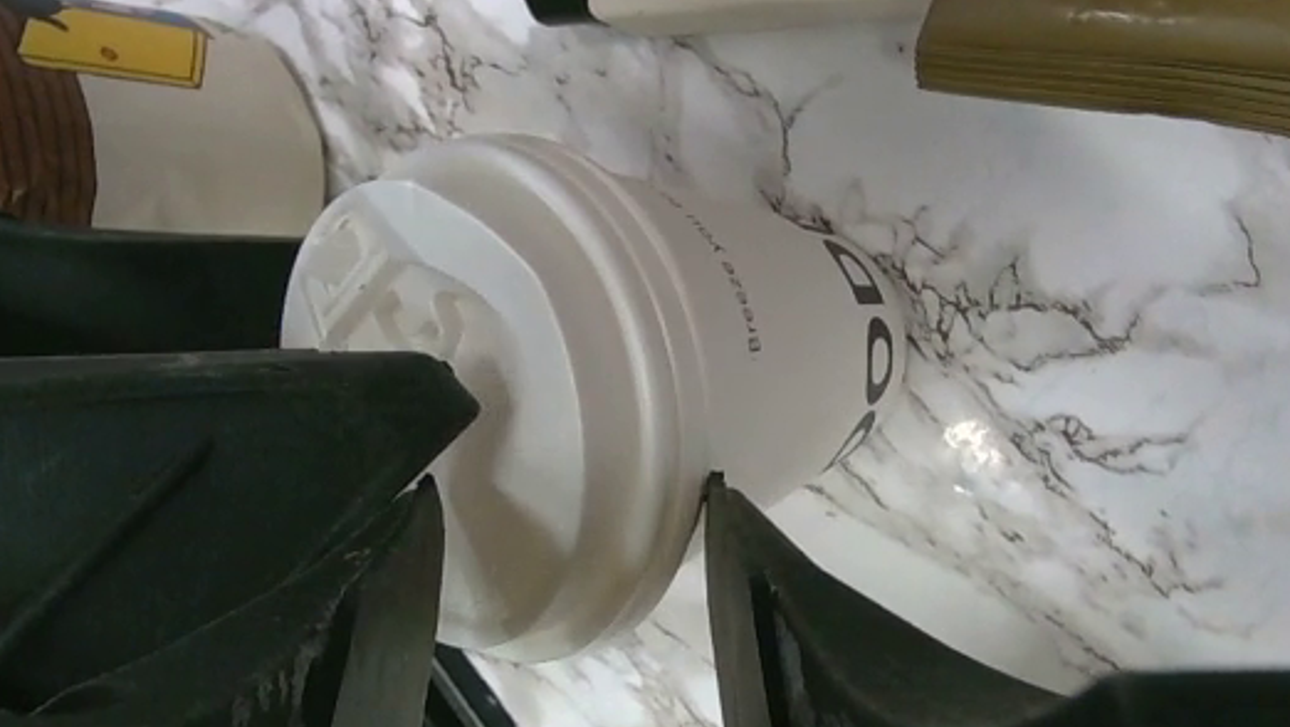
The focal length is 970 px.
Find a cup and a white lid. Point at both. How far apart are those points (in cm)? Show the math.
Cup: pixel (646, 337), depth: about 13.4 cm
White lid: pixel (470, 260), depth: about 13.8 cm
Gap in the image plane: about 2.7 cm
Depth gap = 13.8 - 13.4 = 0.4 cm
Straight-line distance = sqrt(gap in the image plane^2 + depth gap^2) = sqrt(2.7^2 + 0.4^2) = 2.7 cm
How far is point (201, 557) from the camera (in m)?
0.128
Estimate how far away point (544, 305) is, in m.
0.132
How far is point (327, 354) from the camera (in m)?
0.132
